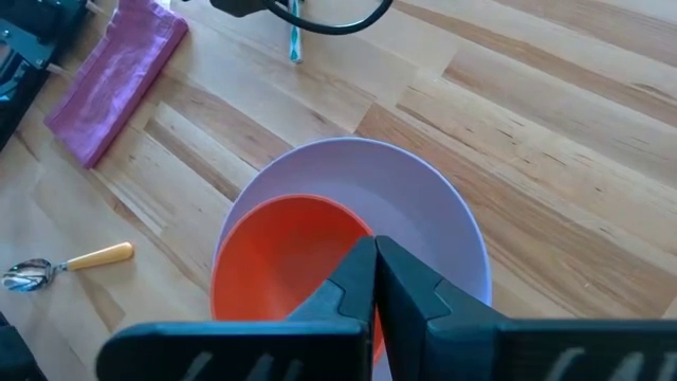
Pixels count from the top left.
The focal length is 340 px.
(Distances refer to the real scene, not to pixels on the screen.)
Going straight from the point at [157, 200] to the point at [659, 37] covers 53cm.
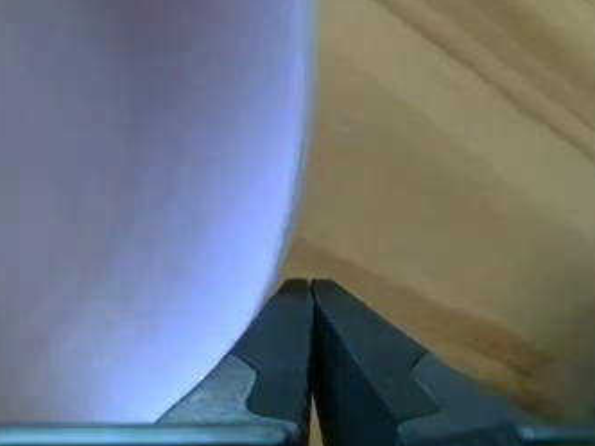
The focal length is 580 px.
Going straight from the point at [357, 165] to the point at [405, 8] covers 3cm.
